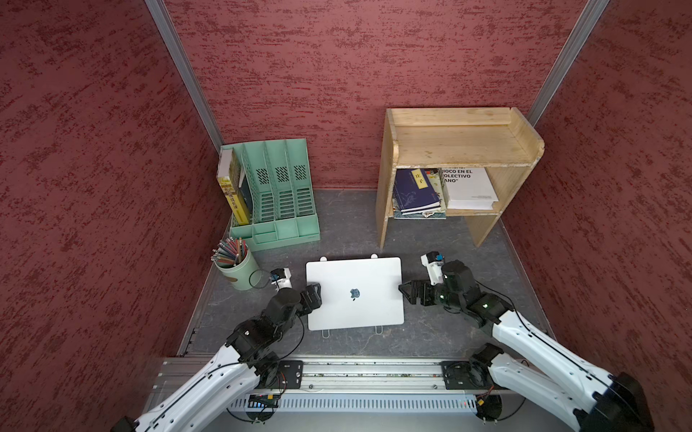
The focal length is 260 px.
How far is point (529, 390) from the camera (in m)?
0.547
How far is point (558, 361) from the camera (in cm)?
46.5
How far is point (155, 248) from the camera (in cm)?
73.7
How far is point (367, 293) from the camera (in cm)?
82.8
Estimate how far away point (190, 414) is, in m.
0.475
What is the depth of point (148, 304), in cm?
71.7
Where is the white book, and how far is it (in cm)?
(466, 188), 89.4 cm
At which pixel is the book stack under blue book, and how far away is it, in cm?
(441, 214), 86.3 cm
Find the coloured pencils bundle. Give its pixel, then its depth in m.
(229, 252), 0.865 m
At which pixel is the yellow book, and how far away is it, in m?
(225, 170), 0.913 m
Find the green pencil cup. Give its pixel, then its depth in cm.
(243, 275), 84.4 cm
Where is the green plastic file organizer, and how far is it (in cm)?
(276, 176), 116.5 cm
